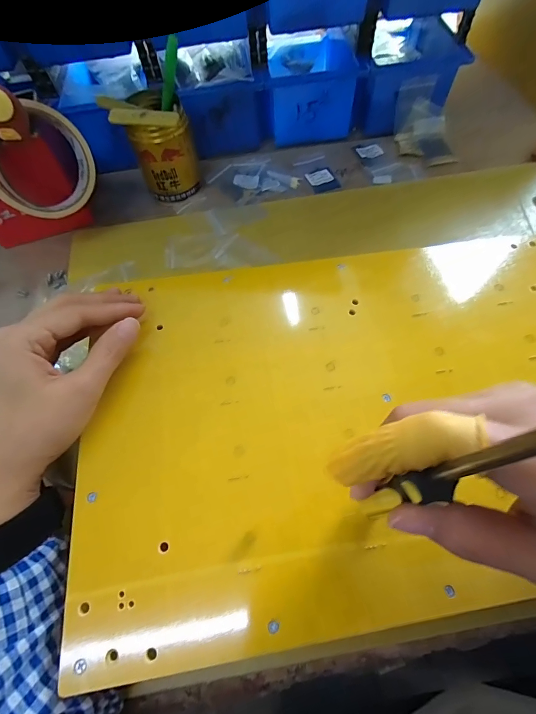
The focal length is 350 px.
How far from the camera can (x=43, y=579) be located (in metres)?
0.188

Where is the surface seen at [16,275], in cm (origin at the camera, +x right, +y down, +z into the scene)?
(-26.4, -8.6, 36.4)

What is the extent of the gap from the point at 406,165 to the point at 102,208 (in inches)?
14.30

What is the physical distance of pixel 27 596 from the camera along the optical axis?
17.8 cm

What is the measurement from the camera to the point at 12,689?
0.531 ft

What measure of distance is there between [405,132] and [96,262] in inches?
15.71

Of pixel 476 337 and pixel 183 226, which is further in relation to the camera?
pixel 183 226

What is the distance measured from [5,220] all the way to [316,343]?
0.351 metres

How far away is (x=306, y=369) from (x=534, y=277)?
206mm

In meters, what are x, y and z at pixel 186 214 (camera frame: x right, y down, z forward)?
(-0.090, -0.157, 0.383)

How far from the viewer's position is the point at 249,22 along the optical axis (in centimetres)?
34.6

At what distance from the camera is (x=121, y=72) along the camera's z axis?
45.4cm

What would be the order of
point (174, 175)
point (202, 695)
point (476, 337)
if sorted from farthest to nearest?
point (174, 175), point (476, 337), point (202, 695)

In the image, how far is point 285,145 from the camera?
43.9 centimetres

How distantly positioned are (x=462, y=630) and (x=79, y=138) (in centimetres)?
48.8

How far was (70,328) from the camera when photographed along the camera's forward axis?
217 millimetres

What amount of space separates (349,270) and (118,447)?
8.48 inches

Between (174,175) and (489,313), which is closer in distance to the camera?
(489,313)

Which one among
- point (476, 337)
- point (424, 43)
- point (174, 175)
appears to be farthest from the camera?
point (424, 43)

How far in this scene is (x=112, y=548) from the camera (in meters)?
0.191

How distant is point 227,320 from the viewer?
261 mm

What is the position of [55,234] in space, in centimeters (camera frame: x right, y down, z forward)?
(-23.4, -13.5, 38.4)
